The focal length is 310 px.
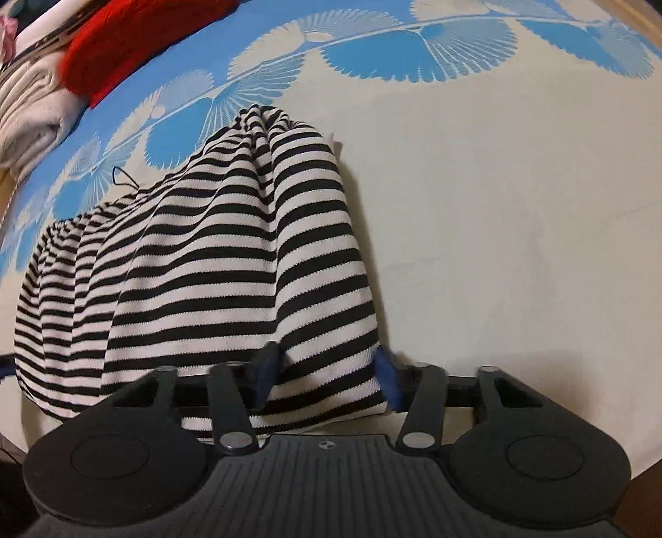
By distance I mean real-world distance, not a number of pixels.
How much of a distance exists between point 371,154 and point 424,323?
5.48 inches

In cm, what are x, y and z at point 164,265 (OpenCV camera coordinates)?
(-9.1, -0.7, 15.4)

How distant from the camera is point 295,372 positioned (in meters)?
0.12

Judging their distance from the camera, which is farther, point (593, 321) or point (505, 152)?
point (505, 152)

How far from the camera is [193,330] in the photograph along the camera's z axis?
136mm

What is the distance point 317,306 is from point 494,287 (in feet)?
0.37

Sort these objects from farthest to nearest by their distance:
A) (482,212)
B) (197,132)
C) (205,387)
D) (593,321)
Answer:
(197,132) > (482,212) > (593,321) > (205,387)

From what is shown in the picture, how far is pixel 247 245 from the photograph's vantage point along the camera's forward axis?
147 mm

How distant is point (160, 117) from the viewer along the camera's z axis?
15.55 inches

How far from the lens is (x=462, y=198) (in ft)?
0.64

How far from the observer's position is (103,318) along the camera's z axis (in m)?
0.17

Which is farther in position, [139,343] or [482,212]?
[482,212]

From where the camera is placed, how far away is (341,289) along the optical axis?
0.428 ft

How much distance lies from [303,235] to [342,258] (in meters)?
0.02

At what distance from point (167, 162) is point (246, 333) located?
1.004 ft

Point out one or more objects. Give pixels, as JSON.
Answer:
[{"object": "thin black hair tie", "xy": [123, 175]}]

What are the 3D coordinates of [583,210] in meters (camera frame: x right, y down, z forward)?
(0.180, -0.049, 0.160)

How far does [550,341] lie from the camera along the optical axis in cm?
14.4
